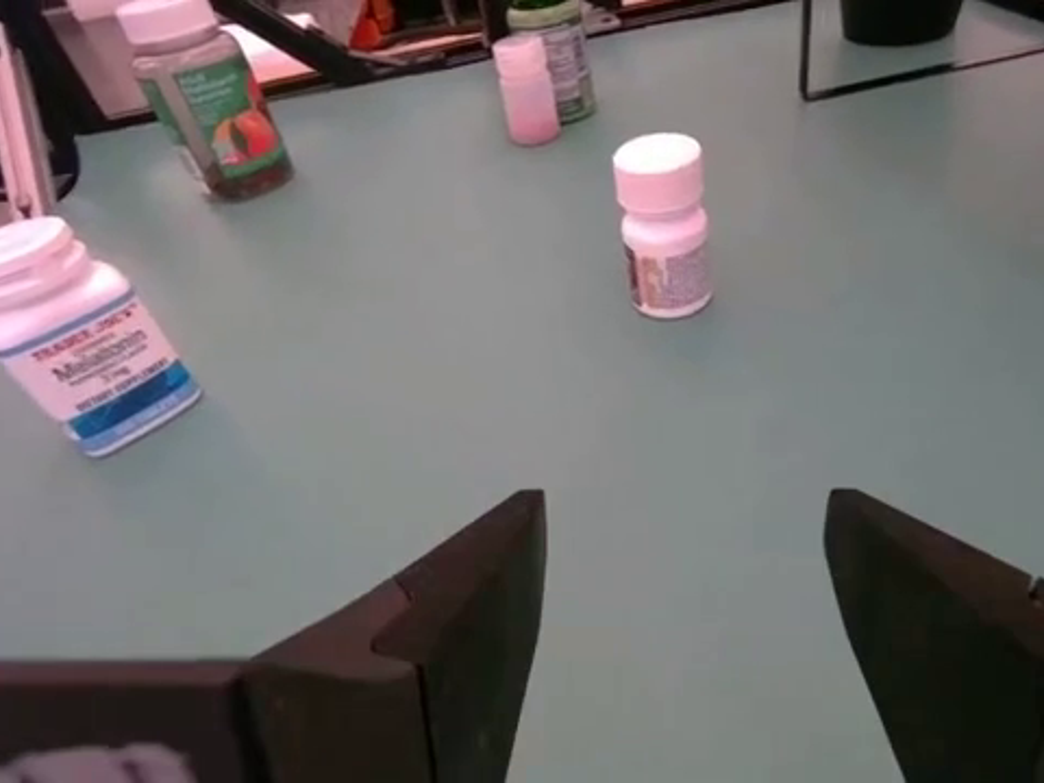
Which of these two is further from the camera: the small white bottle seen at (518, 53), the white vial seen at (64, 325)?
small white bottle
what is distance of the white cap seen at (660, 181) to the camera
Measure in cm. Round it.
26
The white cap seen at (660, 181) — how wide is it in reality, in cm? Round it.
3
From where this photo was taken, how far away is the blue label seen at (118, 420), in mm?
276
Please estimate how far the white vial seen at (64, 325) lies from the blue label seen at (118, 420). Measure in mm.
43
